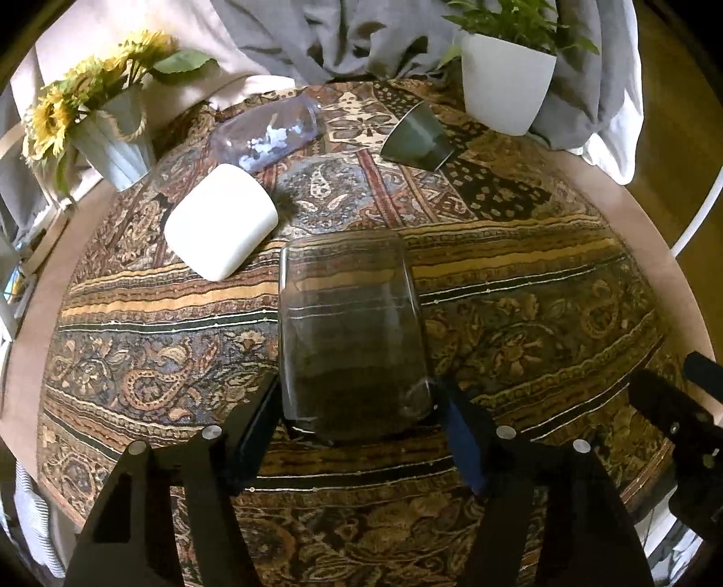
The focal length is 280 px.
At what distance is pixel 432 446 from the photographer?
0.129 metres

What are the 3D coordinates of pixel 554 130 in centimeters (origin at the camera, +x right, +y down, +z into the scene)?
(30.3, -27.0, 28.2)

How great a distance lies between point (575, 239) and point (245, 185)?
11.14 inches

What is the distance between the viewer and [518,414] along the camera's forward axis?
13.2 centimetres

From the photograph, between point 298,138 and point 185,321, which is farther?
point 298,138

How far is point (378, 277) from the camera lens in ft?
0.391

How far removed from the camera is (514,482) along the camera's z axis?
0.171 ft

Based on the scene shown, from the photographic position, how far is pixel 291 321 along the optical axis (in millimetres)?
111

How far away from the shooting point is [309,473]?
0.124m

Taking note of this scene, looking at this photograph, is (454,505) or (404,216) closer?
(454,505)

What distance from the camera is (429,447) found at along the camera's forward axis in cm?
12.8

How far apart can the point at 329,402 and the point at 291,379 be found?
0.67 inches

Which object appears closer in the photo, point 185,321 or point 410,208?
point 185,321

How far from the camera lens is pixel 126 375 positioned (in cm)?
15.3

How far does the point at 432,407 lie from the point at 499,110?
0.402 metres

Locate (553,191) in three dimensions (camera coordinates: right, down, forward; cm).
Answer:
(22.0, -12.9, 23.6)

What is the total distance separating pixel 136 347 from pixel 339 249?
0.594 ft
